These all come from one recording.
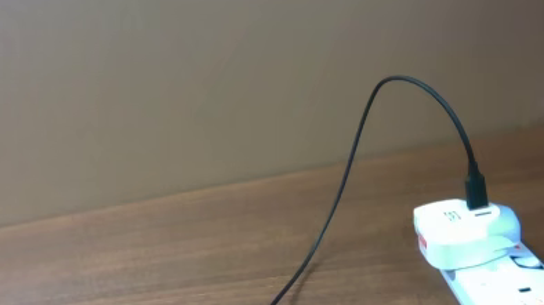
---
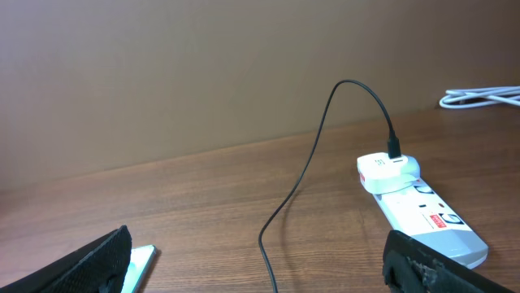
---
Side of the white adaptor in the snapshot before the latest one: right.
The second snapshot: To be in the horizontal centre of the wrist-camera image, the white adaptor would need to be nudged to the left.
